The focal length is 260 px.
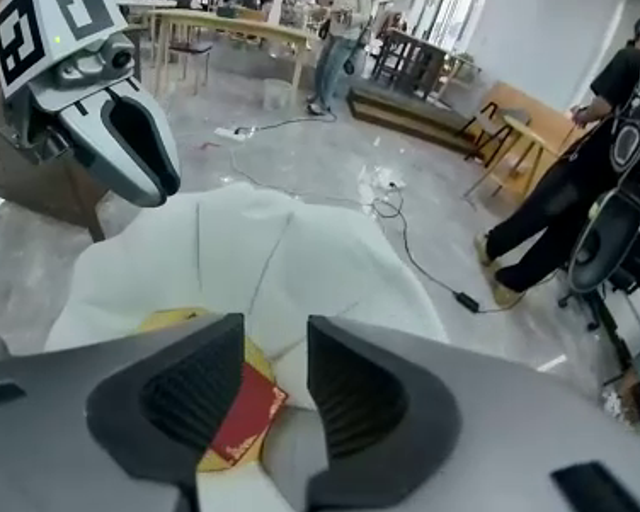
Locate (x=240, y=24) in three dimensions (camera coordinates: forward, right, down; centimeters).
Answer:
(125.9, -50.8, -157.6)

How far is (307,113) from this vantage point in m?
2.127

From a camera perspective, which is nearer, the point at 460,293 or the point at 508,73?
the point at 460,293

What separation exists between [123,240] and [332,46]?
7.307 feet

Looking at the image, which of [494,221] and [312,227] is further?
[494,221]

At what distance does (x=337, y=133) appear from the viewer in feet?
6.603

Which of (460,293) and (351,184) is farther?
(351,184)

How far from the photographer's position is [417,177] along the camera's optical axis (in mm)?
1927

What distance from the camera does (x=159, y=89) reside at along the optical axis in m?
1.688

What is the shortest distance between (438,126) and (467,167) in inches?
25.94

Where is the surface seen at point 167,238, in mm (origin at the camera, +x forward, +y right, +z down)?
(543, -356, -28)

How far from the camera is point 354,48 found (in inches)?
70.40

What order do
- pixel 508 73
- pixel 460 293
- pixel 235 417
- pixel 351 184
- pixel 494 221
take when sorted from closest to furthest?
pixel 235 417 < pixel 460 293 < pixel 351 184 < pixel 494 221 < pixel 508 73

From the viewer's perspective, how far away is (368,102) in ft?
8.292

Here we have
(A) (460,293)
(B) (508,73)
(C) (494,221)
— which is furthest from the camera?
(B) (508,73)

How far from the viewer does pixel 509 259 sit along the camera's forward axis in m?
1.595

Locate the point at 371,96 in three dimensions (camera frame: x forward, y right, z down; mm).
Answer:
(2525, 637, -1753)

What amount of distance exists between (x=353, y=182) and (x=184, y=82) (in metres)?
1.946

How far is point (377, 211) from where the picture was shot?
4.869 ft

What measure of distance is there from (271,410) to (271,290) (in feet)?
0.799

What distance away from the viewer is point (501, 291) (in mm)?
1316

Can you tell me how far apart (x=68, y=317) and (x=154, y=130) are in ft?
1.829

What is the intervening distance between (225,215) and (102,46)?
0.434 meters
